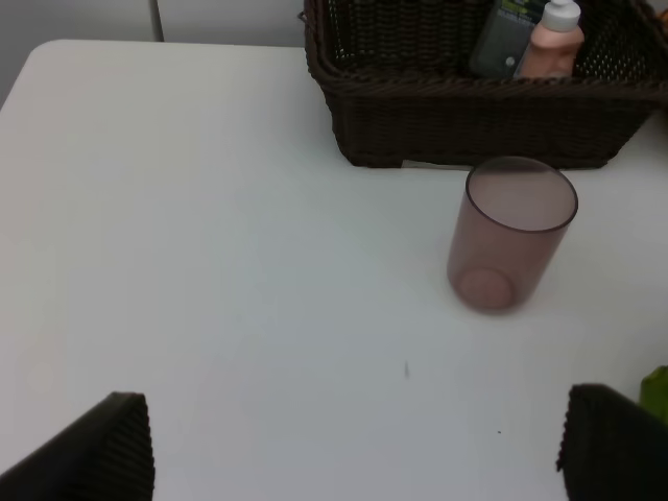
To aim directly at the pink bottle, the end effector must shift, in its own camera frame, up.
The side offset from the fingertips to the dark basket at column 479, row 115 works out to 10.5 cm to the right.
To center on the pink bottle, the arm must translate right.
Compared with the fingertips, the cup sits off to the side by 9.9 cm to the right.
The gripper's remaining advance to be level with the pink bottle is 41.4 cm.
